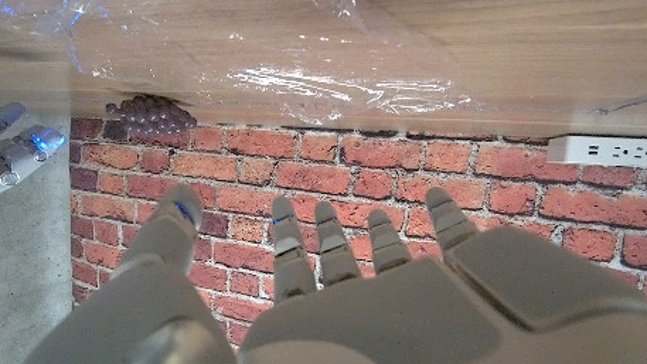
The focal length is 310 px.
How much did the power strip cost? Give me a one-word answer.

Unknown

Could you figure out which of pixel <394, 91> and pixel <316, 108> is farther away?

pixel <316, 108>

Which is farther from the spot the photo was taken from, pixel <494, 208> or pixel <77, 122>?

pixel <77, 122>

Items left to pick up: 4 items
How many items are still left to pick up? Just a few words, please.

4 items left

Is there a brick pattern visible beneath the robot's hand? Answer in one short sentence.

Yes, a red brick pattern is visible beneath the hand.

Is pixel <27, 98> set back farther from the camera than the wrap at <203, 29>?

yes

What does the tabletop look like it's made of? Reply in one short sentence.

It looks like wood or a wood-effect laminate.

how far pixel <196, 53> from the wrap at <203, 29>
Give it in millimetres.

55mm

